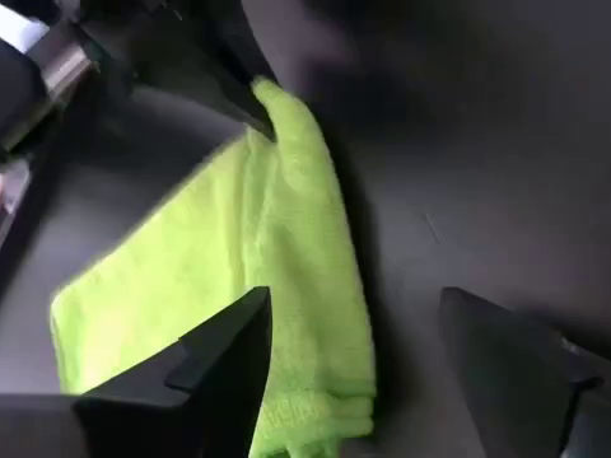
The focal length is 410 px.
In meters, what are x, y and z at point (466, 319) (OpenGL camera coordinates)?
(0.038, -0.021, -0.095)

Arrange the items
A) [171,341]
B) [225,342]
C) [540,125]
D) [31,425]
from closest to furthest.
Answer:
[31,425] < [225,342] < [540,125] < [171,341]

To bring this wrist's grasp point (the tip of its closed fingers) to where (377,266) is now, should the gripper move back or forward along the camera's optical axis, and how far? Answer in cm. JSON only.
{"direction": "forward", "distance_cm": 4.9}

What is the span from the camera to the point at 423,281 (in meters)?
0.144

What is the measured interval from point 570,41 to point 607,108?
2.6cm

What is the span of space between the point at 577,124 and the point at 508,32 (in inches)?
1.66

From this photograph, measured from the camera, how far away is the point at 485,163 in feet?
0.448

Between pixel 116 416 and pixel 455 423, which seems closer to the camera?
pixel 116 416

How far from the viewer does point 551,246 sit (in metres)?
0.119

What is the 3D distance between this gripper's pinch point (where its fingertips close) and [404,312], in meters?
0.045

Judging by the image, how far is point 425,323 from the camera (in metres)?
0.141

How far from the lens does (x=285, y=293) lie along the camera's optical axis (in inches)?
6.15

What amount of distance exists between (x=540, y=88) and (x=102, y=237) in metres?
0.300

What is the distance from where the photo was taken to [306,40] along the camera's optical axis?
8.07 inches

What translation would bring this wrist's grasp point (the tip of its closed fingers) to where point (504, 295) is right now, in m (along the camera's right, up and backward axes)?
(0.046, -0.001, -0.017)

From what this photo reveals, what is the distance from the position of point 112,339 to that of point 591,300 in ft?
0.868

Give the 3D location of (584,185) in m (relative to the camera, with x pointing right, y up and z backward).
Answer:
(0.082, 0.013, -0.116)

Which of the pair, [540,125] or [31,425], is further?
[540,125]

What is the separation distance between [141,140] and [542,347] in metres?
0.292

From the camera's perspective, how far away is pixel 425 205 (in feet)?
0.487

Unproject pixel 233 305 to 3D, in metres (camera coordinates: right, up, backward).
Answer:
(-0.015, -0.017, -0.090)

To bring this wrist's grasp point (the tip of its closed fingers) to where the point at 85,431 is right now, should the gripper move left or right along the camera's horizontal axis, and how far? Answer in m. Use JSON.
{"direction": "left", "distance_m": 0.035}

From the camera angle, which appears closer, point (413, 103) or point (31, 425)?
point (31, 425)

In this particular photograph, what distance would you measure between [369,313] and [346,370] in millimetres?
24

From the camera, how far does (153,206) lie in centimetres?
27.5

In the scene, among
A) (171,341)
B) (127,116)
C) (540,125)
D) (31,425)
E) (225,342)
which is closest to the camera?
(31,425)

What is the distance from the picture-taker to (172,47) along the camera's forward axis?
0.171m
